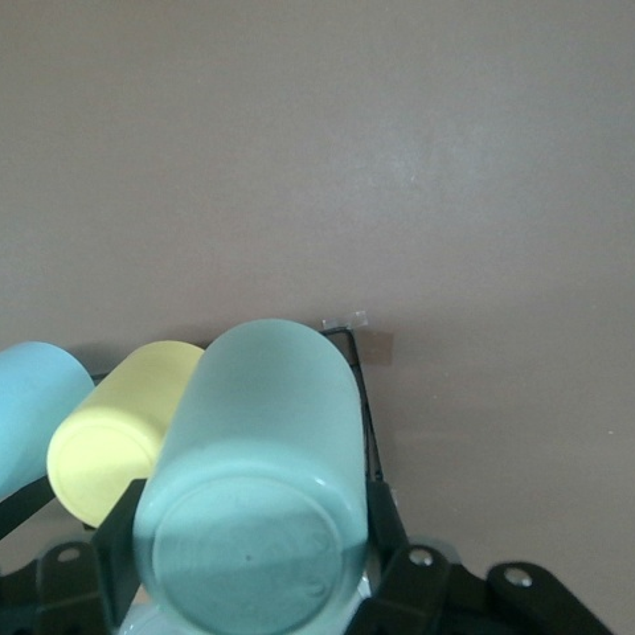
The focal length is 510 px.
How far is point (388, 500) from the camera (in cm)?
14.3
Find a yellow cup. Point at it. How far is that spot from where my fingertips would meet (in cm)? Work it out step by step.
Where the fingertips would meet: pixel (263, 505), depth ≈ 16.4 cm
Yellow cup: pixel (106, 446), depth ≈ 21.4 cm
Ahead = object depth - fingertip depth = 21.4 - 16.4 = 5.0 cm
Right of the fingertips ≈ -6.9 cm
Down from the fingertips ≈ -0.6 cm
Distance = √(ahead² + right² + down²) = √(5.0² + (-6.9)² + (-0.6)²) = 8.5 cm
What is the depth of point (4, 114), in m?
0.362
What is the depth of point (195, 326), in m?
0.368
